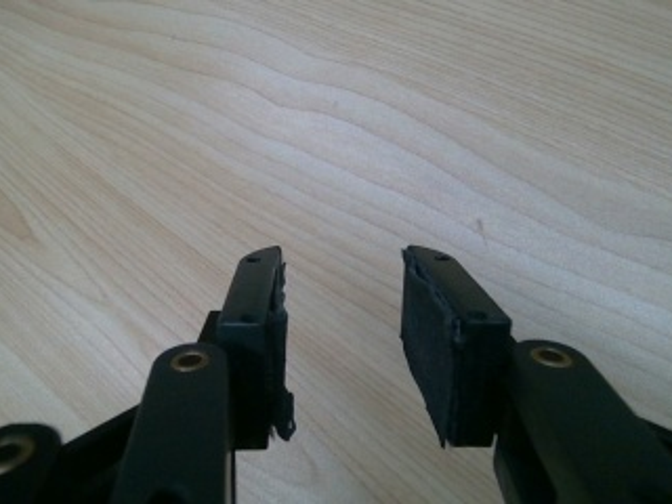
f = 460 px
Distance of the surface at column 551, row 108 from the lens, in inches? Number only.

7.0

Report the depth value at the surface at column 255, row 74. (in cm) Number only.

20.0

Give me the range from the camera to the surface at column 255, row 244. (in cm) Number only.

17.5

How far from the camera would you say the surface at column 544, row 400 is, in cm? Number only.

6.2

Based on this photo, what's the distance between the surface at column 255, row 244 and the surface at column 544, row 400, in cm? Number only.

12.9

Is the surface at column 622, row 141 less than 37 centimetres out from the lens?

Yes.

